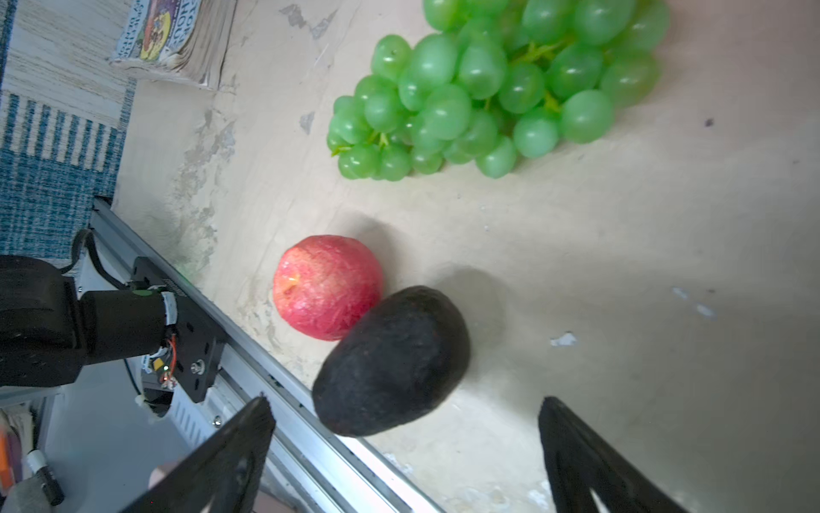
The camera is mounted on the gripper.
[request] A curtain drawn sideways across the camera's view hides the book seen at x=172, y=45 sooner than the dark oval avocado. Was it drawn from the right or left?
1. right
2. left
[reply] 2.
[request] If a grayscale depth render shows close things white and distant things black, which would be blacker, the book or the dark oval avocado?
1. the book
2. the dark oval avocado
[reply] 1.
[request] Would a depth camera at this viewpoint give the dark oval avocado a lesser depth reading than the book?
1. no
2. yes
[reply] 2.
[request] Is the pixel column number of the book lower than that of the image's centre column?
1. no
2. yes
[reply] 2.
